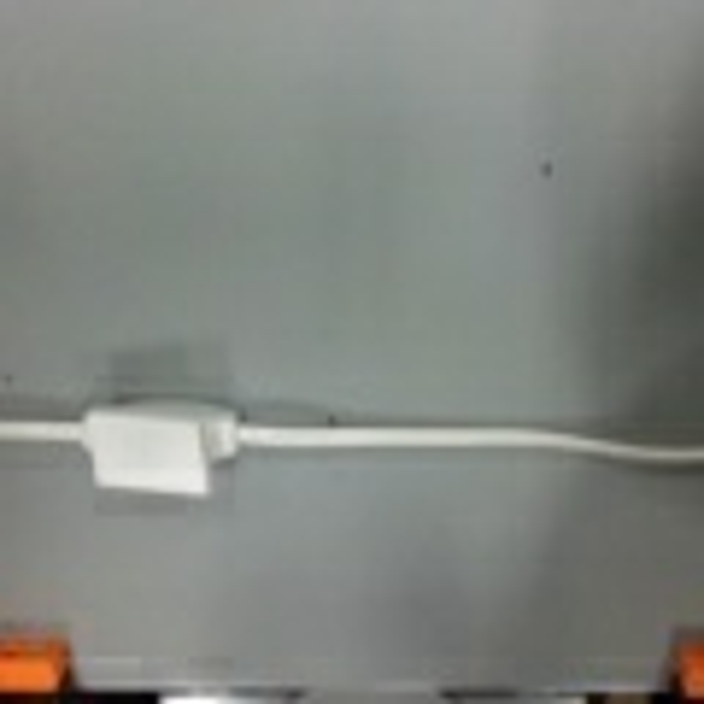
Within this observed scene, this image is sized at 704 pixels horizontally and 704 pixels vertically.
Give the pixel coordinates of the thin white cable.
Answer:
[472, 437]

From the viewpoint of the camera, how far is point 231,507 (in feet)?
1.180

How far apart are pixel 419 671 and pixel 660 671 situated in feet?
0.347

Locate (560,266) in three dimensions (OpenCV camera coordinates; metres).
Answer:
(0.066, -0.041, 0.328)

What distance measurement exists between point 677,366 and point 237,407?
169 mm

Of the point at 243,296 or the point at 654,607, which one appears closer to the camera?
the point at 243,296

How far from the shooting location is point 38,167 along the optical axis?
0.316m

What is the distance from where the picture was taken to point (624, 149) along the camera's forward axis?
0.316 meters

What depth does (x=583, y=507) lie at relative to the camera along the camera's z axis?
36.8 centimetres

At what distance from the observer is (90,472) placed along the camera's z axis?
1.161 feet

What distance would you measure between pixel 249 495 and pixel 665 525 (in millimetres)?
172

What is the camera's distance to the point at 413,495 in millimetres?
363

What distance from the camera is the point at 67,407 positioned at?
34.0 centimetres

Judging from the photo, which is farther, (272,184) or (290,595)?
(290,595)

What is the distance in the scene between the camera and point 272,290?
0.328 metres

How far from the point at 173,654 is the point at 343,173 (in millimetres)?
215

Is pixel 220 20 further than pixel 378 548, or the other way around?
pixel 378 548

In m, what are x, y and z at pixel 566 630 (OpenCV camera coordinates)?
(0.081, 0.110, 0.390)
